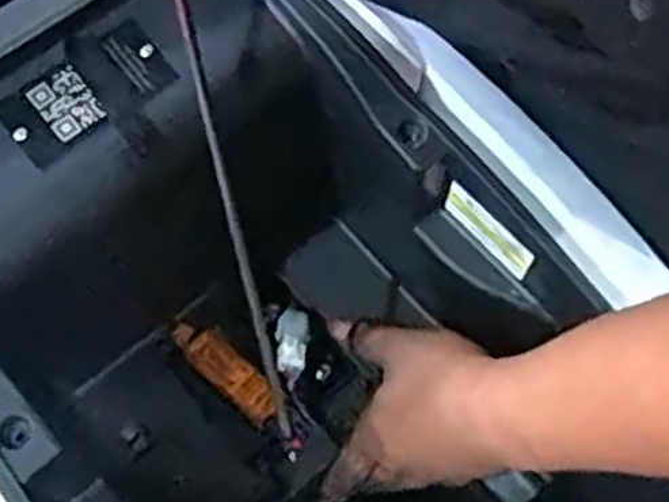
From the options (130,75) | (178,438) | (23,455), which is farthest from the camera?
(178,438)

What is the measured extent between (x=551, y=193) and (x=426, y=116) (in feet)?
0.27

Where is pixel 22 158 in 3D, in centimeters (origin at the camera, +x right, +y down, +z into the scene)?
(-15.1, -4.5, 44.2)

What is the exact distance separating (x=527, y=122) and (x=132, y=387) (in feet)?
0.96

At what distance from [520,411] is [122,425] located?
0.837ft

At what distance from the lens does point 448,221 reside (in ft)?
1.70

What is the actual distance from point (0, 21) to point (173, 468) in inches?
11.07

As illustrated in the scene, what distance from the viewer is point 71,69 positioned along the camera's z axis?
17.93 inches

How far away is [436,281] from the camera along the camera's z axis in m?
0.59

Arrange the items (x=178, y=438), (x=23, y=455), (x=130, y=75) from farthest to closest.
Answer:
(x=178, y=438)
(x=130, y=75)
(x=23, y=455)

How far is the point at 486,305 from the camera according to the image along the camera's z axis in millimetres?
575

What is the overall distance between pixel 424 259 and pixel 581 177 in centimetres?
13.5

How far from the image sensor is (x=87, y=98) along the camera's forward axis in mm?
453

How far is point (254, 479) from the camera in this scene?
56.7 cm

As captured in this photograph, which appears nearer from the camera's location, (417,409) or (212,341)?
(417,409)

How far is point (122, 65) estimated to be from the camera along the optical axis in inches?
18.13

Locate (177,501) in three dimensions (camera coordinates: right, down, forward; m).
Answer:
(-0.094, 0.149, 0.560)

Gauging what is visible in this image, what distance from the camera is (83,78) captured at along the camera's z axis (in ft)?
1.50

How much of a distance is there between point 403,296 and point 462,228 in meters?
0.10

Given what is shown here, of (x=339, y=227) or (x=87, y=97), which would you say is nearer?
(x=87, y=97)

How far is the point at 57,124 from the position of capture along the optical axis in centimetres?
44.8

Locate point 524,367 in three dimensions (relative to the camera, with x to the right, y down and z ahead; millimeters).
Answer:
(93, 57, 455)

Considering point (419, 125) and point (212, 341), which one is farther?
point (212, 341)
